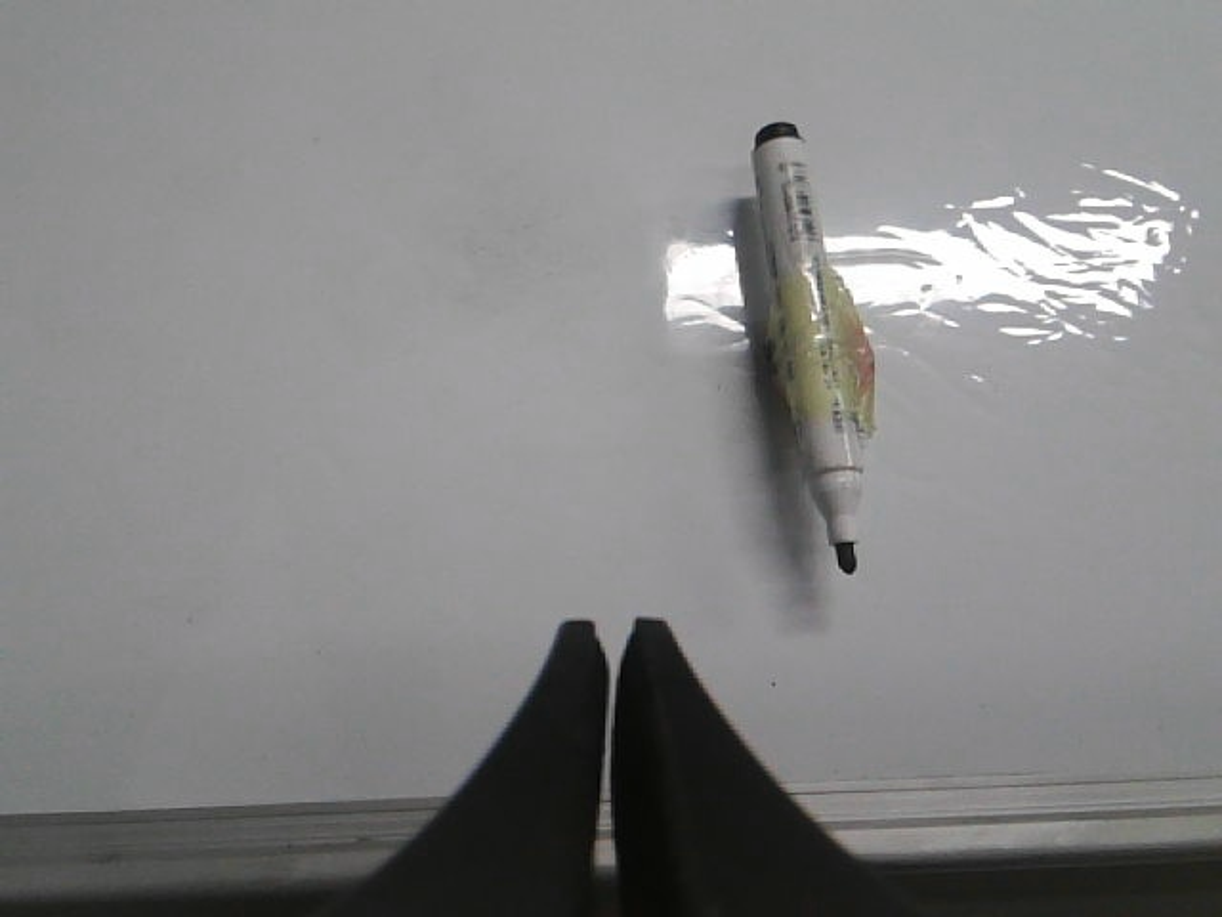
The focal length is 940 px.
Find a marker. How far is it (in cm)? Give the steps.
Location: (821, 352)
Endpoints: (771, 359), (863, 333)
Apparent span = √((863 − 771)² + (359 − 333)²) = 96 px
Actual span ≈ 2.5 cm
Depth = focal length × actual span / apparent span = 940 × 2.5 / 96 = 24.5 cm
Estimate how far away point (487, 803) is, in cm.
7.4
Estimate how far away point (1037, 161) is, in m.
0.30
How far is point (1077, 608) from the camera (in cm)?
25.4
